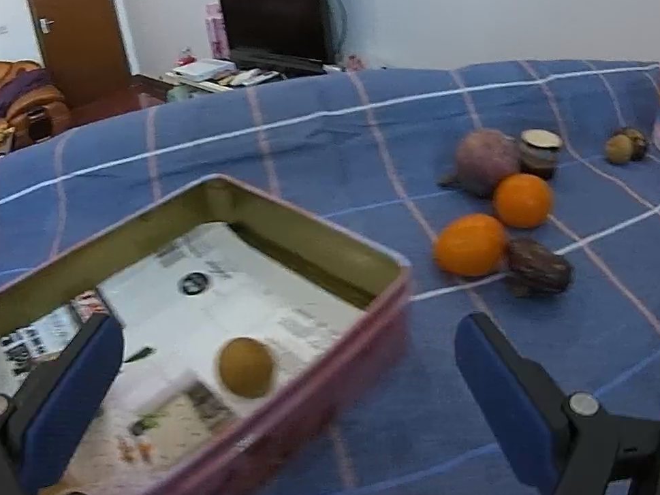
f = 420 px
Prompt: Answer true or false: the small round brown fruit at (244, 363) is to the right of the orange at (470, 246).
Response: false

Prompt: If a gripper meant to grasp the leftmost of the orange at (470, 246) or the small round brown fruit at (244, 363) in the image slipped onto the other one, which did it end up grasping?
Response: the orange

